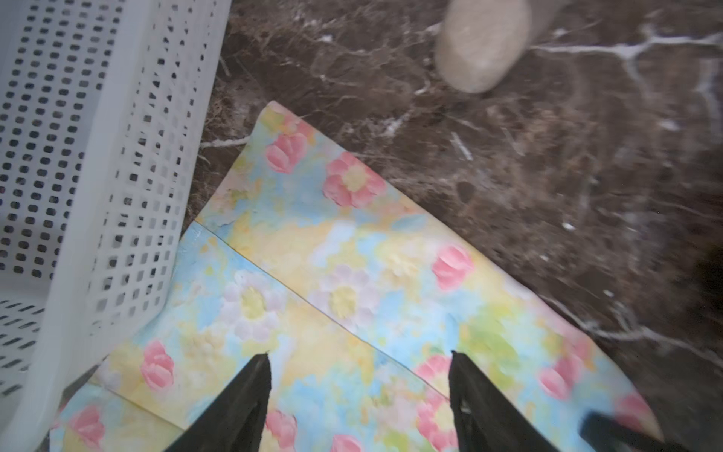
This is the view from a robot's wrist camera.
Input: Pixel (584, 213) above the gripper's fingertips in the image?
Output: Yes.
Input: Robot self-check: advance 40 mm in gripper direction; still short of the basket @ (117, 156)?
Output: yes
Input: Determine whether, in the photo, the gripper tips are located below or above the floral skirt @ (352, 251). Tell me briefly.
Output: The gripper tips appear below the floral skirt @ (352, 251) in the photo.
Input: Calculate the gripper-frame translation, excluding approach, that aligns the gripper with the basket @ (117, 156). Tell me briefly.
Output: Slide 126 mm to the left and 58 mm up.
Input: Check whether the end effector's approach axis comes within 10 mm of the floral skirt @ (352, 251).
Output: no
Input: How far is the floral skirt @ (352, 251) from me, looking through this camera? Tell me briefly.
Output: Close to 205 mm.
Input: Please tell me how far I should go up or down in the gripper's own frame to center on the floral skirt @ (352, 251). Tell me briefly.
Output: The gripper should go 22 mm down.
